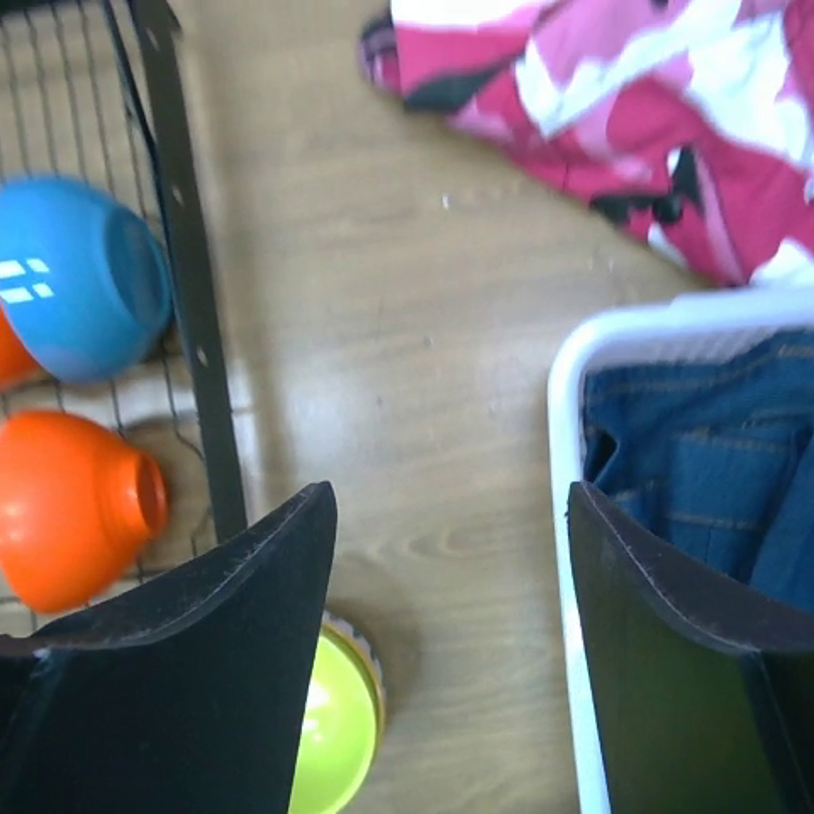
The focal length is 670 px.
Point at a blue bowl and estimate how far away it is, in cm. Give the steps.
Pixel: (77, 267)
Edge pixels: (32, 178), (126, 366)
Size in the image = sqrt((126 - 32)**2 + (366 - 178)**2) = 210 px
Physical size ~ 10.4 cm
Depth = focal length * physical size / size in the image = 670 * 10.4 / 210 = 33.2 cm
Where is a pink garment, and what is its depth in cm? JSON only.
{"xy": [740, 131], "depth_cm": 35.0}
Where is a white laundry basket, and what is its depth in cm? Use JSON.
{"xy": [699, 326], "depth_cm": 31.1}
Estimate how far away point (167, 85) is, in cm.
39.6
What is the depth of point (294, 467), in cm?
42.3
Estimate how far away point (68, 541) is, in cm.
32.6
